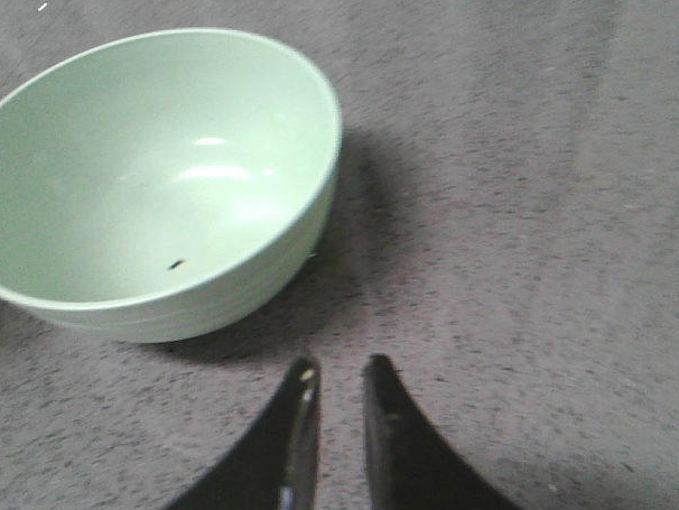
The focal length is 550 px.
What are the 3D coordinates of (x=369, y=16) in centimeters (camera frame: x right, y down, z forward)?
(2.7, -21.6, 49.5)

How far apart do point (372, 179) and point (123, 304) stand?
0.20 m

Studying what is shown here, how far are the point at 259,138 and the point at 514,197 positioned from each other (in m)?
0.17

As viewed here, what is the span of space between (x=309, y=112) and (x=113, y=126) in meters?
0.13

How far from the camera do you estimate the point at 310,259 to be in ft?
1.09

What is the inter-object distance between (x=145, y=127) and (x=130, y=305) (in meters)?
0.18

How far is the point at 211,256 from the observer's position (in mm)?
336

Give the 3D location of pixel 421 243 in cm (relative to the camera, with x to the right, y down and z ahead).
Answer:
(5.0, -0.7, 33.3)

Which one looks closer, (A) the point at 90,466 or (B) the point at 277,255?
(B) the point at 277,255

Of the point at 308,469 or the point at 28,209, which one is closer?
the point at 308,469

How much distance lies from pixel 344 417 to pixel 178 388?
0.09 meters

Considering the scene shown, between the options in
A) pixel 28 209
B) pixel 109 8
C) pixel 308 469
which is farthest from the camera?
pixel 109 8

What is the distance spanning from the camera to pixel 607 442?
255mm

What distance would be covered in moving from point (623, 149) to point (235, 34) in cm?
25.7

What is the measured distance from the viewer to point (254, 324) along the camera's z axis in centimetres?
31.0

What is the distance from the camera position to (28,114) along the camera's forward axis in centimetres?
31.1

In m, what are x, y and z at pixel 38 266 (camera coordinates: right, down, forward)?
(-0.156, 0.006, 0.286)

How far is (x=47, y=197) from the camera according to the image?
0.32 m

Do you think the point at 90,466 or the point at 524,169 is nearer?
the point at 90,466

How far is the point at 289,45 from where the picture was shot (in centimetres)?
47.8

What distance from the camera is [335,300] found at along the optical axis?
31.5cm

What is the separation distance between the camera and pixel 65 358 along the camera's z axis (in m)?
0.31

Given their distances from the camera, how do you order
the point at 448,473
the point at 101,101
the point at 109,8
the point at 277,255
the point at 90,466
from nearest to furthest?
the point at 448,473, the point at 277,255, the point at 90,466, the point at 101,101, the point at 109,8
